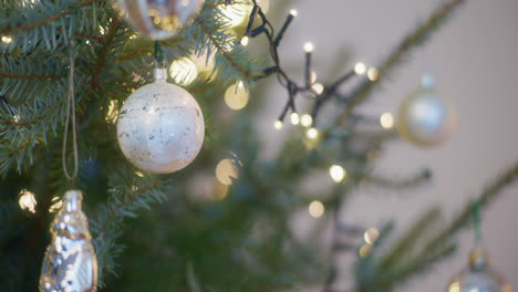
Operator: What would you say the width of the gold ornament ball at (425, 117) is? Tell me briefly.
Robot: Width-wise, the gold ornament ball at (425, 117) comes in at 71 millimetres.
Operator: Would the white glitter bauble at (161, 126) make it through a 30 millimetres-wide passage? Reply YES or NO.
Robot: NO.
Operator: Need depth of the white glitter bauble at (161, 126) from the camera. Tell me briefly.
Robot: The white glitter bauble at (161, 126) lies at roughly 442 millimetres from the camera.
Operator: please estimate depth for the ornament hanging string at (71, 121)
Tell me briefly.
Robot: The ornament hanging string at (71, 121) has a depth from the camera of 492 millimetres.
Operator: How much length does the ornament hanging string at (71, 121) have? Tell me briefly.
Robot: The actual length of the ornament hanging string at (71, 121) is close to 89 millimetres.
